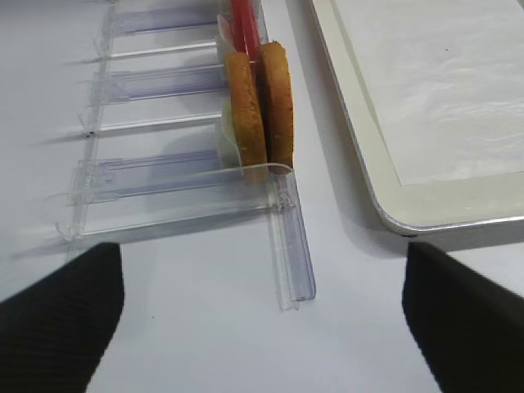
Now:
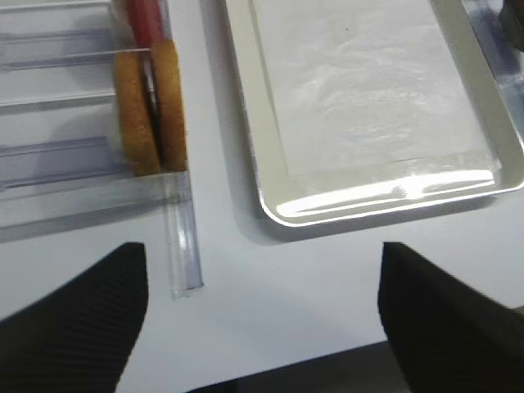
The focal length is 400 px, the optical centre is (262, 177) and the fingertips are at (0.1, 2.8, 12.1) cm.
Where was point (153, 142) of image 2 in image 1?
[262, 127]
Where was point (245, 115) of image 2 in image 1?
[348, 122]
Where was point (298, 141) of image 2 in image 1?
[408, 150]
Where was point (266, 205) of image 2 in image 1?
[380, 209]
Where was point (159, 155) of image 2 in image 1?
[266, 144]
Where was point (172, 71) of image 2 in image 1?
[281, 58]
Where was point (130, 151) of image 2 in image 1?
[240, 134]
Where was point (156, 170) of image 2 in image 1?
[264, 160]
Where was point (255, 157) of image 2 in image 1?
[362, 160]
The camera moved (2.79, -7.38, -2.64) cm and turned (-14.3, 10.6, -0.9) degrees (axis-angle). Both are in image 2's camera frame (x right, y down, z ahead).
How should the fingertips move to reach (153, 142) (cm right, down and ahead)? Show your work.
Match in image 1: (262, 127)
Lens distortion: small
Without the rotation = (262, 127) rotated by (14.3, -10.6, 0.9) degrees = (186, 17)
Disparity in y = 17 − 142 = -125 px
Pixels from centre = 17 − 177 = -160 px
Depth = (focal length × move down − pixels from centre × move ahead) ÷ disparity = (400 × (-7.38) − (-160) × (-2.64)) ÷ (-125) = (-2952 − 422.4) ÷ (-125) = -3374.4 ÷ (-125) = 27.0 cm
Right of the camera = (x − centre x) × depth ÷ focal length = (153 − 262) × 27.0 ÷ 400 = -7.4 cm
Down from the camera = (y − centre y) × depth ÷ focal length = (142 − 177) × 27.0 ÷ 400 = -2.4 cm
Offset = (right, down, depth) − fingertips = (-7.4, -2.4, 27.0) − (0.1, 2.8, 12.1) = (-7.5, -5.2, 14.9) cm
Between the fingers? no
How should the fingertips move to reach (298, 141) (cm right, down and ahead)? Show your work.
Match in image 1: (408, 150)
Lens distortion: small
Without the rotation = (408, 150) rotated by (14.3, -10.6, 0.9) degrees = (334, 51)
Disparity in y = 51 − 141 = -90 px
Pixels from centre = 51 − 177 = -126 px
Depth = (focal length × move down − pixels from centre × move ahead) ÷ disparity = (400 × (-7.38) − (-126) × (-2.64)) ÷ (-90) = (-2952 − 332.64) ÷ (-90) = -3284.64 ÷ (-90) = 36.5 cm
Right of the camera = (x − centre x) × depth ÷ focal length = (298 − 262) × 36.5 ÷ 400 = 3.3 cm
Down from the camera = (y − centre y) × depth ÷ focal length = (141 − 177) × 36.5 ÷ 400 = -3.3 cm
Offset = (right, down, depth) − fingertips = (3.3, -3.3, 36.5) − (0.1, 2.8, 12.1) = (3.2, -6.1, 24.4) cm
Between the fingers? no
